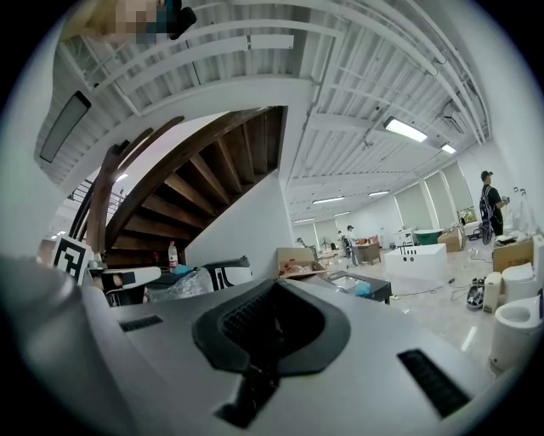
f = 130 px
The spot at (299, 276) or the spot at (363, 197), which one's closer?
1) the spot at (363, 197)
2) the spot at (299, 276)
2
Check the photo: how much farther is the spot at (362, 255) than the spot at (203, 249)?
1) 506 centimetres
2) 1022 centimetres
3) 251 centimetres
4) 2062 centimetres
3
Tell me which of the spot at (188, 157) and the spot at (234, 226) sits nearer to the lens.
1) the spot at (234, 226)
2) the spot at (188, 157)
2
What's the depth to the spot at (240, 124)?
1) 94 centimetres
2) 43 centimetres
1
